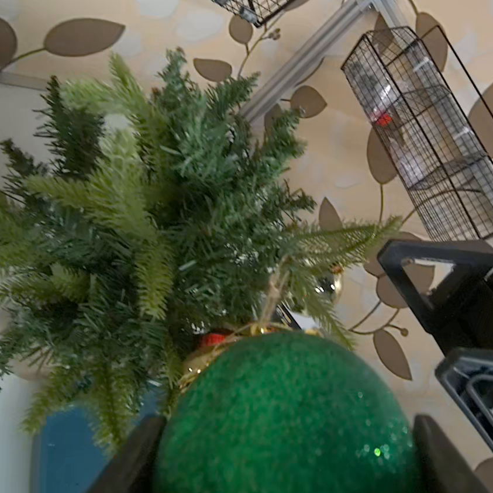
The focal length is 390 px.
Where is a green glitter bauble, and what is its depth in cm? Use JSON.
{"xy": [288, 482], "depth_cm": 6.4}
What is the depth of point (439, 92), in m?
0.697
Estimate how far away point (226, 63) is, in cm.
78.6
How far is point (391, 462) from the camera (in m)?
0.071
